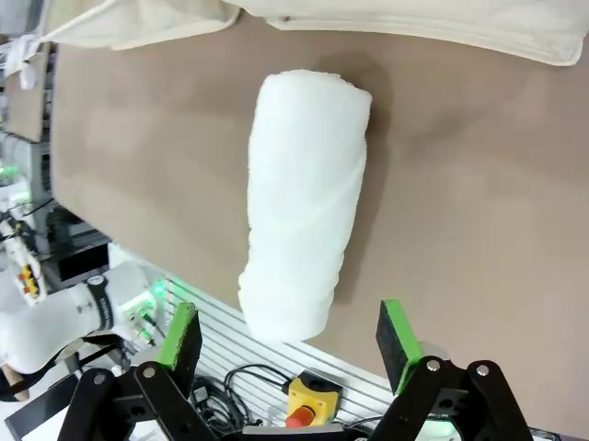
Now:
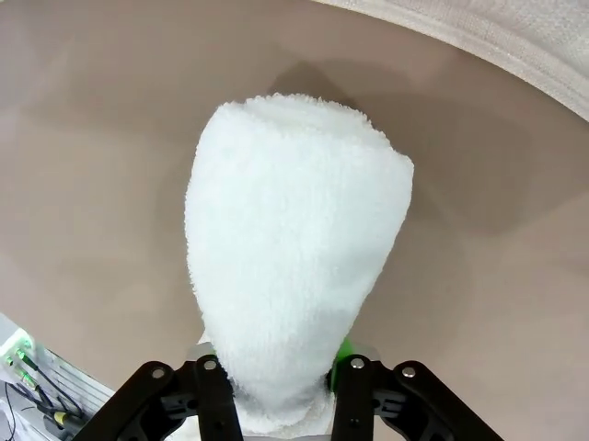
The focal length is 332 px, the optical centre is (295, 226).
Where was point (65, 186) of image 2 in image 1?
[193, 155]
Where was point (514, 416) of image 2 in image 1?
[513, 341]
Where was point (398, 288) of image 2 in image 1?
[381, 197]
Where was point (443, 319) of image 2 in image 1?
[416, 221]
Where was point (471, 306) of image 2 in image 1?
[435, 210]
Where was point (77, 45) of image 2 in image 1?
[200, 73]
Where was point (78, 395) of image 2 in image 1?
hidden
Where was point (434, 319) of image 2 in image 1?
[410, 221]
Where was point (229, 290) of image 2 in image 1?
[256, 153]
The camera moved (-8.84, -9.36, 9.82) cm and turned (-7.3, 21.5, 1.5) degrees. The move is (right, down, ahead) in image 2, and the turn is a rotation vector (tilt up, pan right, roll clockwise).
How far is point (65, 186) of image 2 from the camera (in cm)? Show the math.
Match in image 1: (193, 155)
Lens distortion: too large to triangulate
Depth by eye ≈ 18.8 cm
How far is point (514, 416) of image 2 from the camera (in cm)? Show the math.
Match in image 1: (513, 341)
Lens distortion: too large to triangulate
Depth by eye ≈ 19.6 cm
